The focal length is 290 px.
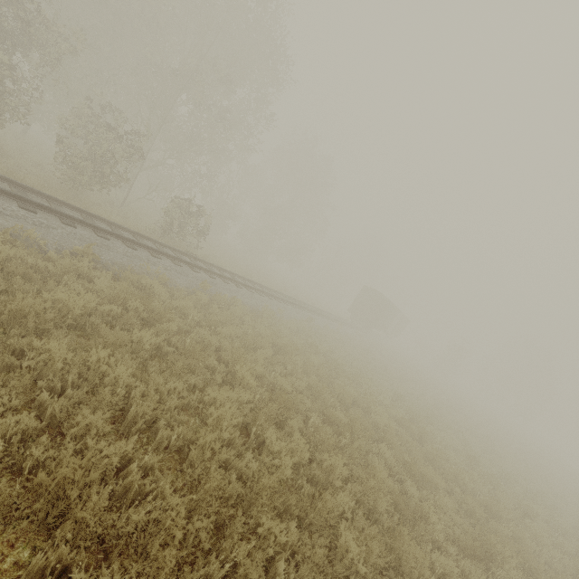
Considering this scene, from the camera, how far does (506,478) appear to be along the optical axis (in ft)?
42.0

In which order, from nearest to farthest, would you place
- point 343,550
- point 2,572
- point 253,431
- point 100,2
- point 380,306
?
point 2,572, point 343,550, point 253,431, point 100,2, point 380,306

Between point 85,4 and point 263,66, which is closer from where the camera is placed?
point 85,4

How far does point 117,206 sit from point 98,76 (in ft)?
28.8

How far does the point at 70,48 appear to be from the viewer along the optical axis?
11539 millimetres

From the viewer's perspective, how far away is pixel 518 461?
57.4 ft

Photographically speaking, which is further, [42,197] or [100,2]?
[100,2]

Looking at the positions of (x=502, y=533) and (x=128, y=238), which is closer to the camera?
(x=502, y=533)

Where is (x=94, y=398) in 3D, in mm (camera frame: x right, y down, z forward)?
(-2681, 1499, 3980)

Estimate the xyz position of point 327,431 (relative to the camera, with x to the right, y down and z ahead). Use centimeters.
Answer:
(95, 351, 714)

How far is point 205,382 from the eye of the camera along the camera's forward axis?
6480 millimetres

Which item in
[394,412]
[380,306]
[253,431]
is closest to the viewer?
[253,431]

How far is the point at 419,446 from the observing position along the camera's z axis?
1031 centimetres

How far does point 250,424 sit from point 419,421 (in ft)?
32.3

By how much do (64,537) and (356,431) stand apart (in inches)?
259

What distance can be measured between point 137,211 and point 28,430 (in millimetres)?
19679

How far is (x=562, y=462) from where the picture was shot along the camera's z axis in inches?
1266

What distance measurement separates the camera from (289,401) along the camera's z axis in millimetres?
7211

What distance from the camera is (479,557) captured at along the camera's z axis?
6.14 metres
